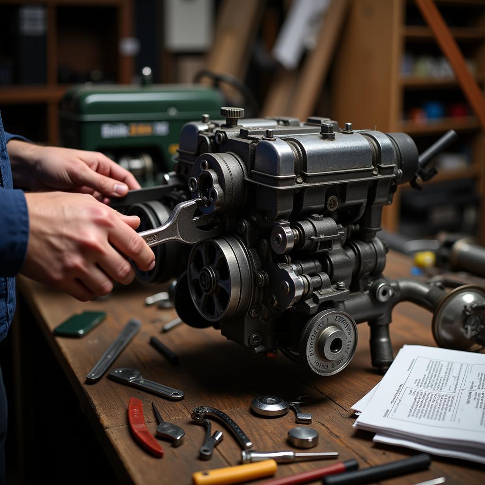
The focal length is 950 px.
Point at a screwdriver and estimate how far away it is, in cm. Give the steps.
Location: (285, 456)
Edges: (242, 456), (338, 455)
Apparent size = √((338 − 242)² + (456 − 455)²) = 96 px
Physical size ≈ 10.5 cm
Depth = focal length × physical size ÷ apparent size = 950 × 10.5 ÷ 96 = 103.9 cm
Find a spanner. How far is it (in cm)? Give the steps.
Location: (183, 225)
Edges: (141, 236), (223, 224)
Apparent size = √((223 − 141)² + (236 − 224)²) = 83 px
Physical size ≈ 10.0 cm
Depth = focal length × physical size ÷ apparent size = 950 × 10.0 ÷ 83 = 114.5 cm
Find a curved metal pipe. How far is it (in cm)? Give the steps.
Location: (417, 293)
Edges: (392, 287), (441, 299)
Apparent size = √((441 − 392)² + (299 − 287)²) = 50 px
Physical size ≈ 6.7 cm
Depth = focal length × physical size ÷ apparent size = 950 × 6.7 ÷ 50 = 127.3 cm
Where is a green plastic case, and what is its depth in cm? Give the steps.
Location: (79, 324)
Edges: (54, 334), (105, 314)
Apparent size = √((105 − 54)² + (334 − 314)²) = 55 px
Physical size ≈ 8.0 cm
Depth = focal length × physical size ÷ apparent size = 950 × 8.0 ÷ 55 = 138.2 cm
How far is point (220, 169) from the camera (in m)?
1.129
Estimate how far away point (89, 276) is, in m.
1.045
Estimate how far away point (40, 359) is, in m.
1.632
